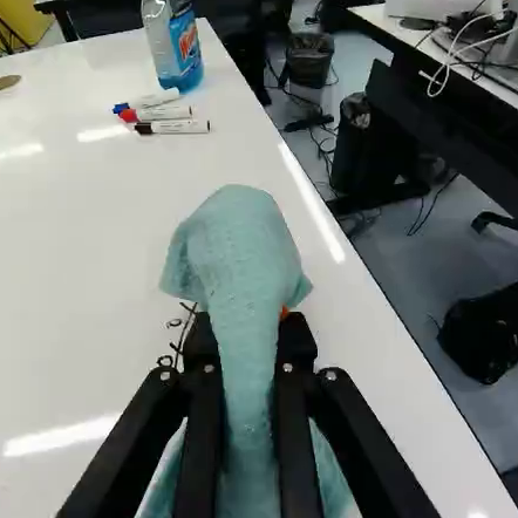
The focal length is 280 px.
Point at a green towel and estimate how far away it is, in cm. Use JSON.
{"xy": [233, 263], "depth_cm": 14.7}
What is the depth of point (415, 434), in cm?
20.1
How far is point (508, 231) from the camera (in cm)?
125.7
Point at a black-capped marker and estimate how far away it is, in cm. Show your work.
Location: (186, 125)
Edge pixels: (135, 127), (210, 126)
Span in pixels = √((210 − 135)² + (127 − 126)²) = 75 px
Physical span ≈ 12.0 cm
Depth = focal length × physical span / span in pixels = 280 × 12.0 / 75 = 44.8 cm
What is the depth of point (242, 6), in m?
1.539
